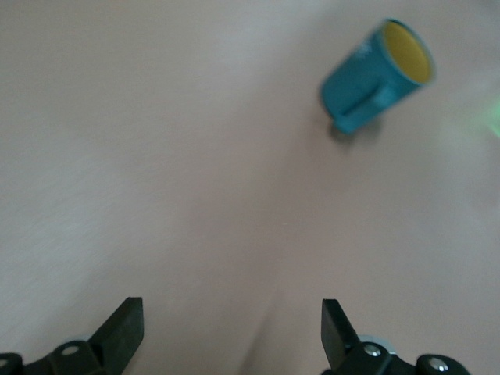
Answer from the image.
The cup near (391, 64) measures 7.1 cm across.
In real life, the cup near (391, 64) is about 12.5 cm long.
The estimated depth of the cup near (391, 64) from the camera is 28.7 cm.
